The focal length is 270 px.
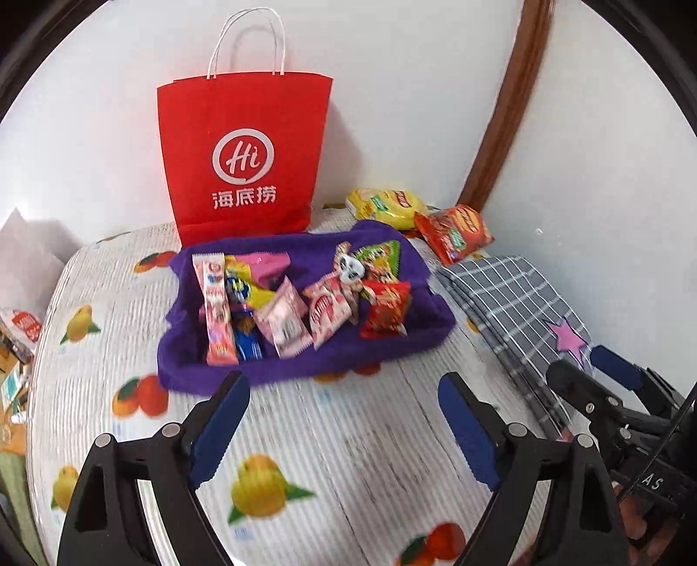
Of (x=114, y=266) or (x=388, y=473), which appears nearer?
(x=388, y=473)

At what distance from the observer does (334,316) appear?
289 millimetres

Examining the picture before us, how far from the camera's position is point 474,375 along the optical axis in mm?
314

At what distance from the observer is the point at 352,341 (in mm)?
320

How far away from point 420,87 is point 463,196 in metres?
0.35

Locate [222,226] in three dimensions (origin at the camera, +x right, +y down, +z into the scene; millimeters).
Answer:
(-188, -118, 373)

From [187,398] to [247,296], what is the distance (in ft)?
0.43

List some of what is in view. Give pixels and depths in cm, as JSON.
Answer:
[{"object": "orange chip bag", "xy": [455, 233], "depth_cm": 46.3}, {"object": "yellow chip bag", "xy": [386, 207], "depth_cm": 47.9}, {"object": "fruit-print tablecloth", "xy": [331, 440], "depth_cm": 23.9}, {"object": "purple cloth tray", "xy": [301, 362], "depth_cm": 25.6}, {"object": "red paper bag", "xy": [244, 157], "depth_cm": 30.2}, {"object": "folded grey checked cloth", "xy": [510, 292], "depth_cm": 41.6}]

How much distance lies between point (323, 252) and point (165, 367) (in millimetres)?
279

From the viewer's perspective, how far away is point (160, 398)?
8.82 inches

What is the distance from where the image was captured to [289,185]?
1.198ft

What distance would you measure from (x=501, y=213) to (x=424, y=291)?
0.45m

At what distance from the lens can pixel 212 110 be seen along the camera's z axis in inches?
9.18

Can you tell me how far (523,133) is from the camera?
0.45 meters

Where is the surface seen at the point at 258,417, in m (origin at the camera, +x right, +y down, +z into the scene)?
(-0.086, 0.115, 0.241)

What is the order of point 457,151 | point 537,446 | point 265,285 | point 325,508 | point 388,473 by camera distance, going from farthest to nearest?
point 457,151 → point 265,285 → point 388,473 → point 325,508 → point 537,446

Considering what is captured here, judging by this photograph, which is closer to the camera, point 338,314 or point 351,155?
point 338,314

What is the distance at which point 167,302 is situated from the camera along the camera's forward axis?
1.014ft
